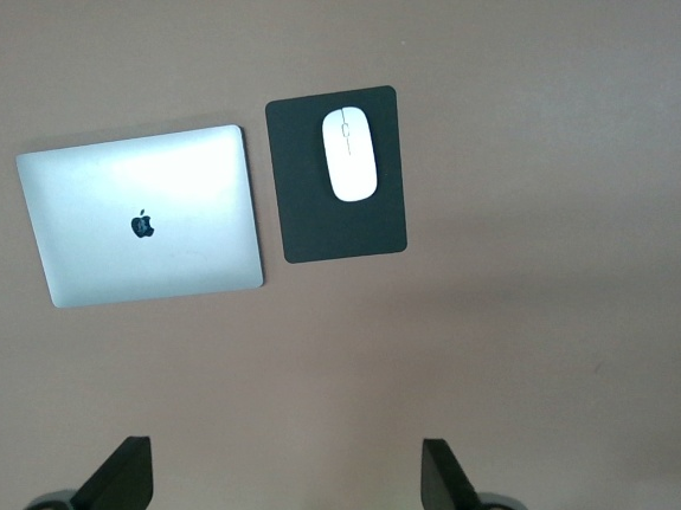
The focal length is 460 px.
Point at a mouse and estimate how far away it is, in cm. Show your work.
Position in the image: (347, 136)
Edge pixels: (342, 108), (357, 200)
Size in the image = sqrt((357 - 342)**2 + (200 - 108)**2) = 93 px
Real size ~ 11.3 cm
Distance from the camera = focal length * real size / size in the image = 460 * 11.3 / 93 = 55.9 cm
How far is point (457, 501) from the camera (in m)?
0.115
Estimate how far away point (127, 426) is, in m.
0.697
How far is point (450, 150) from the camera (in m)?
0.579
